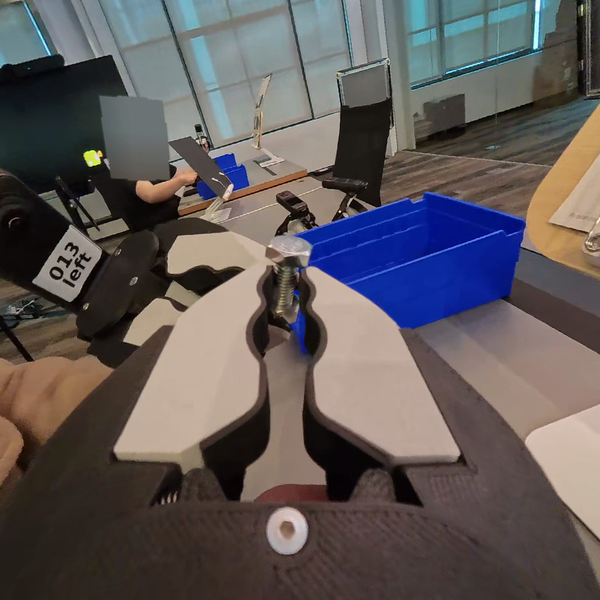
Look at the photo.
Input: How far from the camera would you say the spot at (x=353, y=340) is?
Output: 0.092m
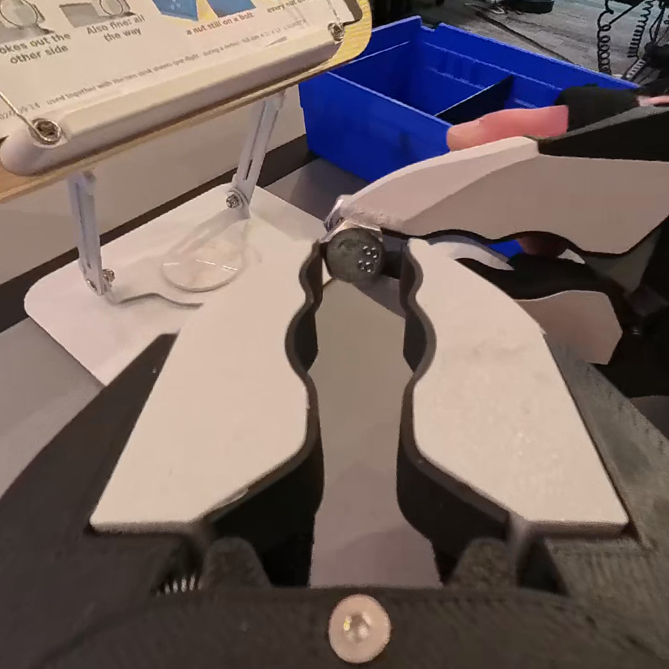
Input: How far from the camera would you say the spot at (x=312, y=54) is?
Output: 0.293m
